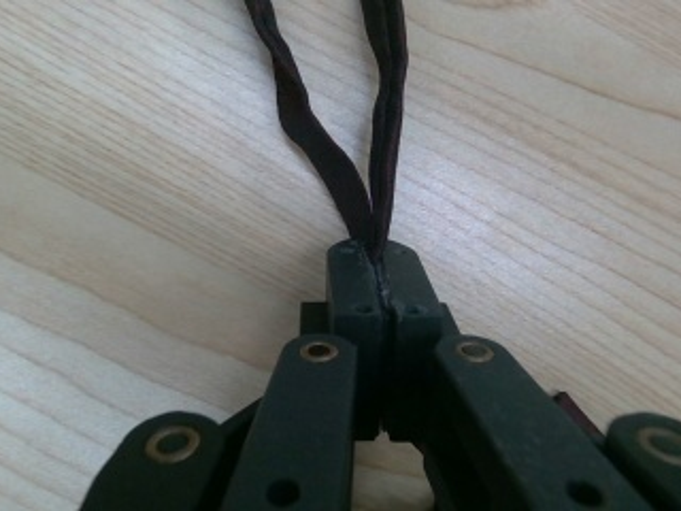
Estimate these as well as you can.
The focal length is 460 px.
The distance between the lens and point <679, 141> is 118 mm.
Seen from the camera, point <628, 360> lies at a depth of 119 mm.
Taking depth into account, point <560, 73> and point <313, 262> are 77 mm apart.
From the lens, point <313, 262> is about 111 mm away.
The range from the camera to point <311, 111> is 109 mm.
